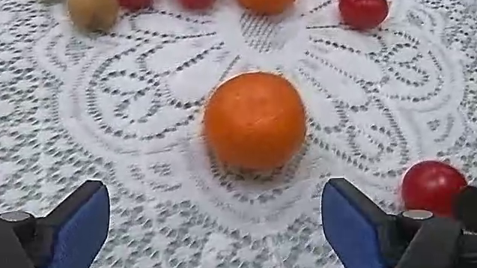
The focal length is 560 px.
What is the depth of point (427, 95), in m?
0.321
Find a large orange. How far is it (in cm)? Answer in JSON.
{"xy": [254, 120], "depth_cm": 24.4}
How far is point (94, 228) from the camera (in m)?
0.125
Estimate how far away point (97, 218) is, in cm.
12.7
